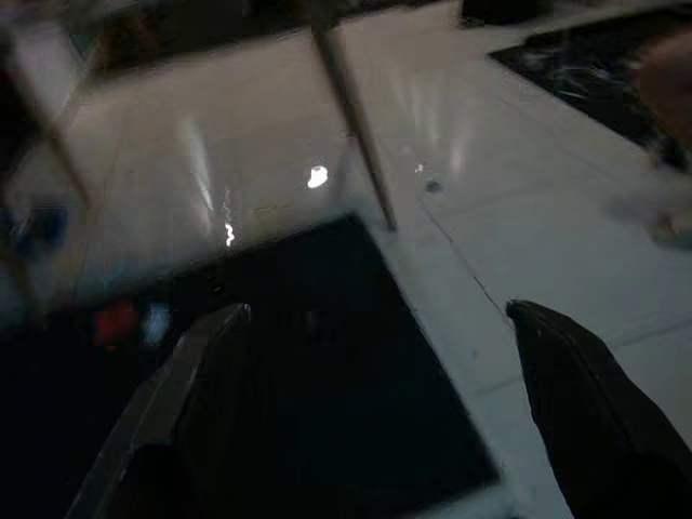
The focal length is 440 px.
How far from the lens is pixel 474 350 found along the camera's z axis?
866 millimetres

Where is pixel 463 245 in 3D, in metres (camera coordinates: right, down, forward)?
(0.285, -0.015, 1.068)

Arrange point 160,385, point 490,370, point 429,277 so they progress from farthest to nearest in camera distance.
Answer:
point 429,277 → point 490,370 → point 160,385

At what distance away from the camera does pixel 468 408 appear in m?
0.787

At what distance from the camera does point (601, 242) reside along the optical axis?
100.3cm

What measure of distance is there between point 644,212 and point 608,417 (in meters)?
1.199

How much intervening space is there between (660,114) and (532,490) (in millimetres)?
751

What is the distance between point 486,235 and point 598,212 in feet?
0.928

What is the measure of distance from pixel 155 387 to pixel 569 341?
7.7 cm

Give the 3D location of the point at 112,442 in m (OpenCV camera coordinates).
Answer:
(-0.035, 0.029, 0.066)

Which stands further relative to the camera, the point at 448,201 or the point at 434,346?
the point at 448,201

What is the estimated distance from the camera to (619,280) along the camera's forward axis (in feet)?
3.031

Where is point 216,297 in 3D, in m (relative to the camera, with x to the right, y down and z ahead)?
(-0.316, 0.111, 1.072)

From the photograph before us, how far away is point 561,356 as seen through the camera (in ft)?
0.281

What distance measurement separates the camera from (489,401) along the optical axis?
2.595ft

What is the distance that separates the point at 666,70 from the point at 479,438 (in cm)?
78.8

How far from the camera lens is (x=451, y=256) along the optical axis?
104.8cm

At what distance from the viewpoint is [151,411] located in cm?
6.8

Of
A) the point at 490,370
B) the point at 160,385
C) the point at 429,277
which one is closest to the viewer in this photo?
the point at 160,385

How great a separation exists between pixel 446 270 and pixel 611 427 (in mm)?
969

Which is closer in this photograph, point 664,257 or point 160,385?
point 160,385

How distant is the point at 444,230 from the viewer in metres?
1.117
